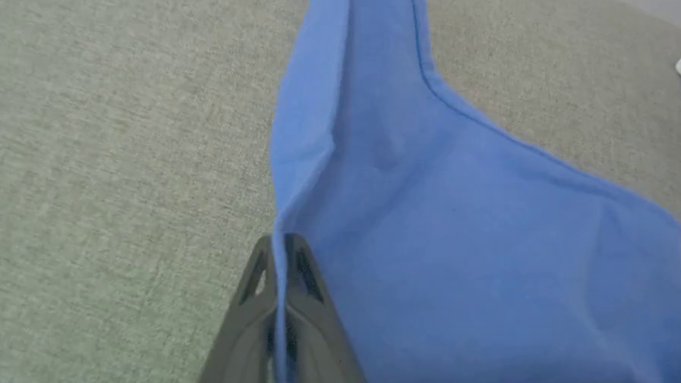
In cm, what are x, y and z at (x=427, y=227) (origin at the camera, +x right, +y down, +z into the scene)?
(3.3, 1.4, 14.8)

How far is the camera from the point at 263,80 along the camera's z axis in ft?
0.531

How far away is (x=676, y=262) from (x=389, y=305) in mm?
128

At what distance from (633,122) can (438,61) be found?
0.347ft

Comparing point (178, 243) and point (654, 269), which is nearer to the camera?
point (178, 243)

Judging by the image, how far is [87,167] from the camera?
126 mm

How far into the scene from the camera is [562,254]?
15.7 centimetres

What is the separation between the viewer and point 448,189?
16.0 cm

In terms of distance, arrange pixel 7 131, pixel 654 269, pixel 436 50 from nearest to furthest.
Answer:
pixel 7 131, pixel 654 269, pixel 436 50

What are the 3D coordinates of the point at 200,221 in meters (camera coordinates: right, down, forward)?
(-0.049, 0.010, 0.127)

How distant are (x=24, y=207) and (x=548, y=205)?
0.202 metres

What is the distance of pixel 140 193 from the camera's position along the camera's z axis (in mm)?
126

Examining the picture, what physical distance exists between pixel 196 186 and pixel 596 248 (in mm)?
162

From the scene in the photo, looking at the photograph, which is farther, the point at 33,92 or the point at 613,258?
the point at 613,258

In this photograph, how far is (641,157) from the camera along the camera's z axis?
19.2 centimetres

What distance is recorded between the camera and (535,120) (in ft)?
0.616

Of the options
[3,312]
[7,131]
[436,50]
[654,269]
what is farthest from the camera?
[436,50]

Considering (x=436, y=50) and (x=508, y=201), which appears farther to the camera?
(x=436, y=50)

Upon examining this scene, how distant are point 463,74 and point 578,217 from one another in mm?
83

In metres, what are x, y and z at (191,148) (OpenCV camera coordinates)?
(-0.057, -0.017, 0.138)

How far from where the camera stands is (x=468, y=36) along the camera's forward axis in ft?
0.683

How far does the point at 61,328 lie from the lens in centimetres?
10.3

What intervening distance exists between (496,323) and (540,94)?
12.4cm
